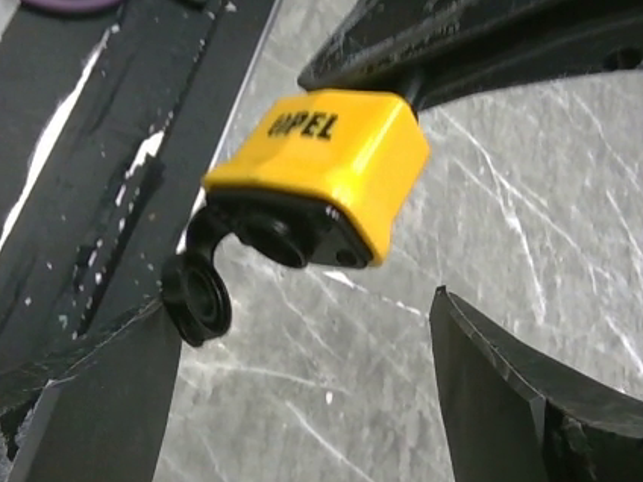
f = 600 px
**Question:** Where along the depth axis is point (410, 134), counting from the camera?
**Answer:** 14.0 centimetres

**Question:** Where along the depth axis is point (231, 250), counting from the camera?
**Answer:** 41.8 centimetres

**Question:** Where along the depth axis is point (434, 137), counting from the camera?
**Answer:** 51.3 centimetres

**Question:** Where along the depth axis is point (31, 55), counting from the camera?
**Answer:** 38.4 centimetres

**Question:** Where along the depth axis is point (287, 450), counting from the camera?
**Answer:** 40.5 centimetres

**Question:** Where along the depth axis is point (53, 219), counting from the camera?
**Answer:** 37.2 centimetres

